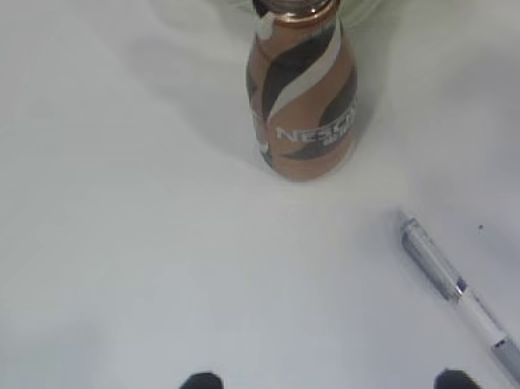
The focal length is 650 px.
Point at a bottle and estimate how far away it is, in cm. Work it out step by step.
Pixel: (302, 68)
Edge pixels: (248, 64), (355, 64)
Size in pixels = 355 - 248 = 107 px
Actual size ~ 5.1 cm
Distance from the camera = focal length * actual size / size in pixels = 650 * 5.1 / 107 = 31.0 cm
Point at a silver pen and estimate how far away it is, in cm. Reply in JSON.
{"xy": [419, 247], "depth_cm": 37.0}
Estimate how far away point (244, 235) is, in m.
0.382
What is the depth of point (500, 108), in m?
0.408
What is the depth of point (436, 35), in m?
0.425
